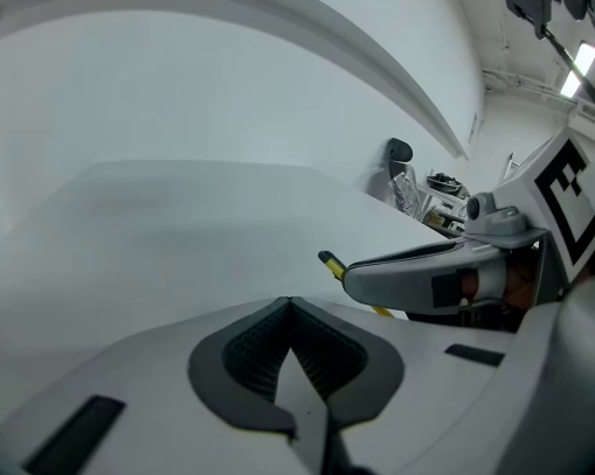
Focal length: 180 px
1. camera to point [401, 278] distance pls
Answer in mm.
around 105 mm
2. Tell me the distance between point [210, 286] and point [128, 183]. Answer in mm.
around 403 mm
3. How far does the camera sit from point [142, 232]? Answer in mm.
around 222 mm
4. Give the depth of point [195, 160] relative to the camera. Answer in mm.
around 591 mm
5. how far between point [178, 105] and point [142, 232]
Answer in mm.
around 549 mm
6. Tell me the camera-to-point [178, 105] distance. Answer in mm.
around 446 mm
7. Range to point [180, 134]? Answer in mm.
around 513 mm
